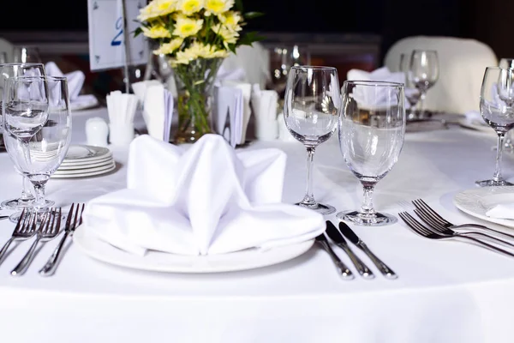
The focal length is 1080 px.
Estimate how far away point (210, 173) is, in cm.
129.1
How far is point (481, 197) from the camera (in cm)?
152.5
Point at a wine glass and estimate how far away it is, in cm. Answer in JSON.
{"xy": [313, 116], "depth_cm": 149.3}
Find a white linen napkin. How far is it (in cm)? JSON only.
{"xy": [200, 201], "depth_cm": 128.4}
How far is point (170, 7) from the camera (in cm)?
189.0
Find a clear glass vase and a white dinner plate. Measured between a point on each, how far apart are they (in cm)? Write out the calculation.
Clear glass vase: pixel (194, 98), depth ~ 201.7 cm
White dinner plate: pixel (186, 261), depth ~ 123.5 cm
Gap in the image plane ~ 24.2 cm
Depth gap = 201.7 - 123.5 = 78.2 cm
Distance = sqrt(gap in the image plane**2 + depth gap**2) = sqrt(24.2**2 + 78.2**2) = 81.9 cm
